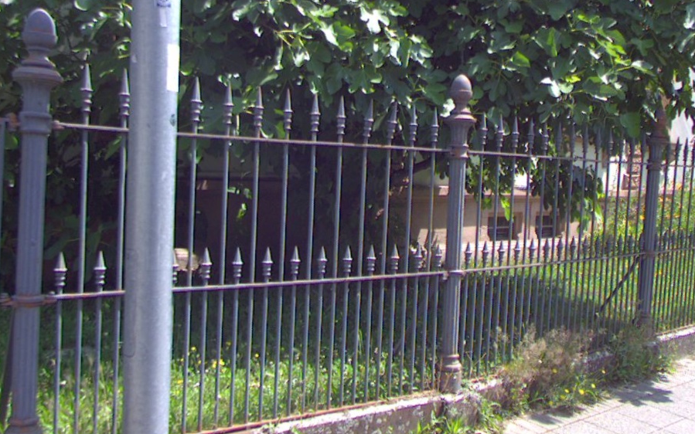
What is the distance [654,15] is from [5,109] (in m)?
4.14

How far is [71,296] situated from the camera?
550cm

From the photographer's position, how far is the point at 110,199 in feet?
19.4

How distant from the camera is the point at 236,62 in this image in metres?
4.11

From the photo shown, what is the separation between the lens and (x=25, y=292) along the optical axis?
5.53m

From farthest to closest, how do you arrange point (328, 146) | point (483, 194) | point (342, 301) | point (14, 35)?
point (483, 194), point (14, 35), point (342, 301), point (328, 146)

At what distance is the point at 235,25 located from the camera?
14.7ft

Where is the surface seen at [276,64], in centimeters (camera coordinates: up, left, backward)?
(80, 39, -414)

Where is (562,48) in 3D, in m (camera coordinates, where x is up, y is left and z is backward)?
(0.96, -1.27, -4.58)

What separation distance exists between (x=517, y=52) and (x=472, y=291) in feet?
7.19

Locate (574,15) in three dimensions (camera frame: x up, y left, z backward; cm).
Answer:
(116, -135, -462)

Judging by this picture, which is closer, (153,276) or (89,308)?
(89,308)

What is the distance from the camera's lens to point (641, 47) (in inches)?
197

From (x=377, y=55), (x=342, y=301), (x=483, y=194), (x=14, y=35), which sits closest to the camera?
(x=377, y=55)

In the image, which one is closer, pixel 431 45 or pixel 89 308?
pixel 431 45

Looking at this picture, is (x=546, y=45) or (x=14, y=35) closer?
(x=546, y=45)

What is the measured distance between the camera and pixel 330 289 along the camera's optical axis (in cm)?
619

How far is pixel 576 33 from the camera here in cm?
468

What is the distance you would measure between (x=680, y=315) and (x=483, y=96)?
253 cm

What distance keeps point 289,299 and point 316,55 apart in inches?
80.8

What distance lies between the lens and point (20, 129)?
573 centimetres

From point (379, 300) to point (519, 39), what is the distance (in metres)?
2.08

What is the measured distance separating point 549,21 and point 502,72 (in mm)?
575
